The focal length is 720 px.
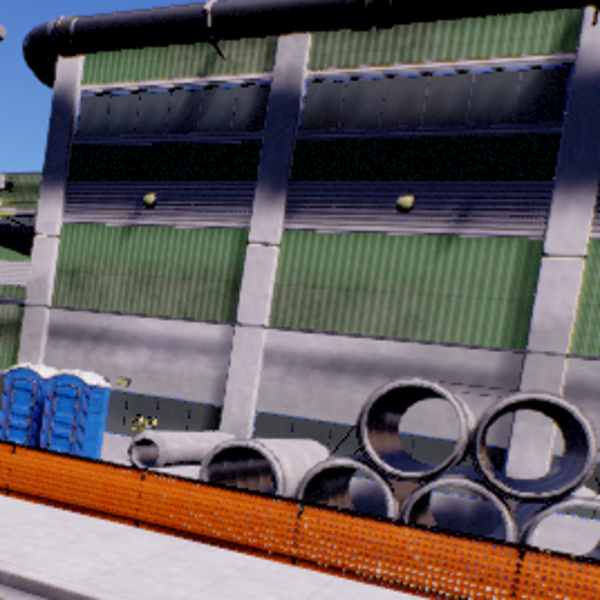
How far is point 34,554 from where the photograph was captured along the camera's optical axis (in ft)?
30.7

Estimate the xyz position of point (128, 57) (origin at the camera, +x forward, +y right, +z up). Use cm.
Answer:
(2529, -595, 806)

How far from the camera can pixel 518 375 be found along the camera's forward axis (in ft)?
67.2

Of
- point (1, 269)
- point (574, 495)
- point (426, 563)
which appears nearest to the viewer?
point (426, 563)

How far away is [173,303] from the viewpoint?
23296 mm

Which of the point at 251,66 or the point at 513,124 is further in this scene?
the point at 251,66

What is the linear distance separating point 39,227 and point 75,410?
7.37 meters

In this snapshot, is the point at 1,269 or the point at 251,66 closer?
the point at 251,66

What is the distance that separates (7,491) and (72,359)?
35.7 feet

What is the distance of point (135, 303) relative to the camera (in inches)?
931

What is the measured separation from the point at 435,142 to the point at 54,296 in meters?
12.9

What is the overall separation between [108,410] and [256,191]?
335 inches

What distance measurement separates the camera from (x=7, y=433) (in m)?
21.8

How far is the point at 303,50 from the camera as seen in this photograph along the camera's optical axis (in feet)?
76.9

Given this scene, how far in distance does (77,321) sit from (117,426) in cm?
398

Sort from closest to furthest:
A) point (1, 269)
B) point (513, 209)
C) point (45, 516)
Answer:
point (45, 516) → point (513, 209) → point (1, 269)

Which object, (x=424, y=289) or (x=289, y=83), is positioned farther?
(x=289, y=83)

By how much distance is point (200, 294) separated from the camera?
23.1 meters

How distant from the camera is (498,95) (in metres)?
22.1

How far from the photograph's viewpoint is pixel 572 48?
21773 mm

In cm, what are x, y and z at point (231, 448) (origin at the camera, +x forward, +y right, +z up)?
(1665, -162, -351)

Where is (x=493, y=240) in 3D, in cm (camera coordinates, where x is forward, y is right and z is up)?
(2130, 490, 137)

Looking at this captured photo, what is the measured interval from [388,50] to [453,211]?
202 inches
